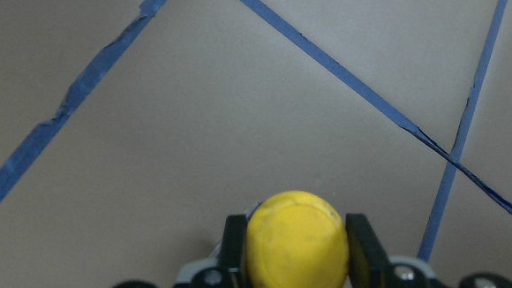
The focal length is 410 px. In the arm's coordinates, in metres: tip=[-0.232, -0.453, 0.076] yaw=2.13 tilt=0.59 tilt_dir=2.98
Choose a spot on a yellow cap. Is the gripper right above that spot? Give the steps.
Yellow cap: pixel (297, 251)
Going straight down, the gripper lands at: (295, 239)
Error right in the image ≈ -0.008 m
Error up in the image ≈ -0.003 m
Image right, in the arm's axes = (cos(yaw), sin(yaw)) = (cos(2.13), sin(2.13)) = (-0.531, 0.848)
Image up, in the arm's axes = (-sin(yaw), cos(yaw)) = (-0.848, -0.531)
Move = error right × image right + error up × image up = -0.008 × (-0.531, 0.848) + (-0.003) × (-0.848, -0.531) = (0.007, -0.005) m
Goal = tip + move = (-0.232, -0.453) + (0.007, -0.005) = (-0.225, -0.458) m
Distance to move = √(0.007² + (-0.005)²) = 0.009 m
Lined up (within 0.02 m)? 0.009 < 0.02, so yes
